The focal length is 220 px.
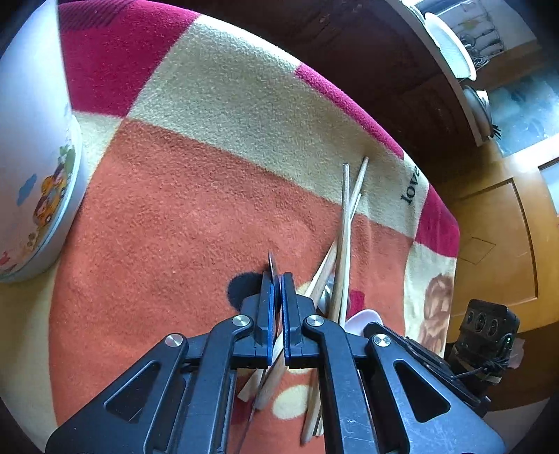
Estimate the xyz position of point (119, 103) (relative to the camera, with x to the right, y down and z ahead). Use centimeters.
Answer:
(-10.4, -8.3, 9.6)

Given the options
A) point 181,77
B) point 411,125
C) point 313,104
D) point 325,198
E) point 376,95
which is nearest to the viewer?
point 181,77

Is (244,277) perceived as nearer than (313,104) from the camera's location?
Yes

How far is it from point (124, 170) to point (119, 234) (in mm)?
39

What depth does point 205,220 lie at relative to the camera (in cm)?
12.5

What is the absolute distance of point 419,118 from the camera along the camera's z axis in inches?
27.94

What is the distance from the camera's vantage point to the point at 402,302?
23.2 centimetres

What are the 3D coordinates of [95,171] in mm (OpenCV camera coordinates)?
(-107, -34, 91)

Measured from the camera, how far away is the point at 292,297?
96 millimetres

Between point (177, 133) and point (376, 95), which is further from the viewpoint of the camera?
point (376, 95)

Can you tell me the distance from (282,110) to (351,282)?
6.14 inches

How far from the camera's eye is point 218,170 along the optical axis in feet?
0.442

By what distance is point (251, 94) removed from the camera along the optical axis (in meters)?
0.134

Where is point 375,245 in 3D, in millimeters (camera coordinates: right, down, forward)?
(105, 18, 213)

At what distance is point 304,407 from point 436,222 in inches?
12.94

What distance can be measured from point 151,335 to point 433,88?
1028 millimetres

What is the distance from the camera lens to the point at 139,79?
97mm

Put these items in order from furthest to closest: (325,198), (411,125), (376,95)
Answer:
(411,125) > (376,95) > (325,198)

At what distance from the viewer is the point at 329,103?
0.159m

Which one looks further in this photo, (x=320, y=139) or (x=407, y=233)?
(x=407, y=233)

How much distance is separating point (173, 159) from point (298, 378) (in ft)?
0.569

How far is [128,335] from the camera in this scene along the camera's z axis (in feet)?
0.271

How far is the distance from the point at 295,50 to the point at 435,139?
0.761m
